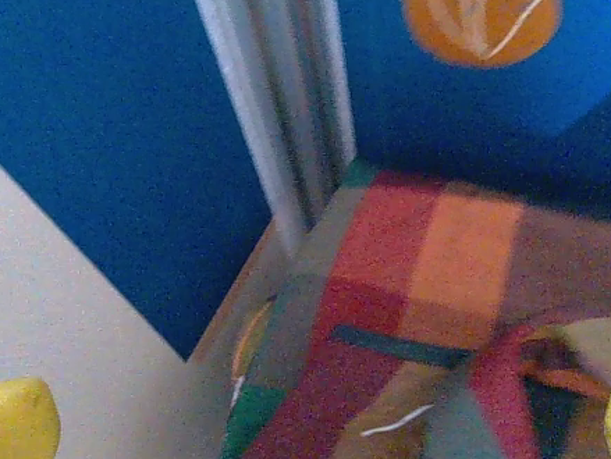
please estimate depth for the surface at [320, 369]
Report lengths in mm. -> Estimated at 221 mm.
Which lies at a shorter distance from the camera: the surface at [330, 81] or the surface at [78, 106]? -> The surface at [78, 106], I think.
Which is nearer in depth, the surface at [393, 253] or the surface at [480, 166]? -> The surface at [393, 253], it seems.
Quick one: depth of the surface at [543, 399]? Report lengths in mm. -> It's roughly 190 mm from the lens.
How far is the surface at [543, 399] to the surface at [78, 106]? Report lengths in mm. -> About 184 mm.
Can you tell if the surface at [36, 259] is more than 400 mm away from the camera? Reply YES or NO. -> NO
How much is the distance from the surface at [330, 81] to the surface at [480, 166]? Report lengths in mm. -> About 90 mm.
